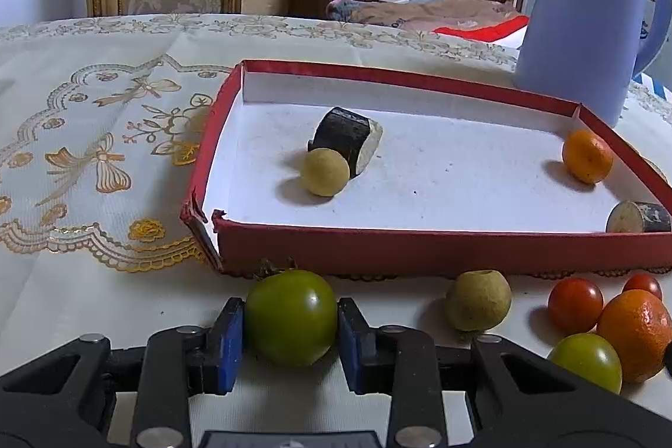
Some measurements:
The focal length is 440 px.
- If motion from the green fruit at pixel <292, 307>'s position to the small round fruit at pixel <586, 355>'s position continued one more equal step, would it end up to the left or right of the small round fruit at pixel <586, 355>? Answer in JSON.
- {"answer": "right"}
- A time-of-flight sensor at the camera times light round trips. Which gives the shorter round trip: the small round fruit at pixel <586, 355> or the yellowish round fruit at pixel <325, 171>? Answer in JSON.
- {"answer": "the small round fruit"}
- If a depth cutoff kept only the closer of the yellowish round fruit at pixel <325, 171> and the small round fruit at pixel <586, 355>, would the yellowish round fruit at pixel <325, 171> be kept? Answer in JSON.
- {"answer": "no"}
- With image rows numbered from the top starting at zero, is the row number of the yellowish round fruit at pixel <325, 171> smaller than that of the small round fruit at pixel <586, 355>? Answer in JSON.
- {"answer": "yes"}
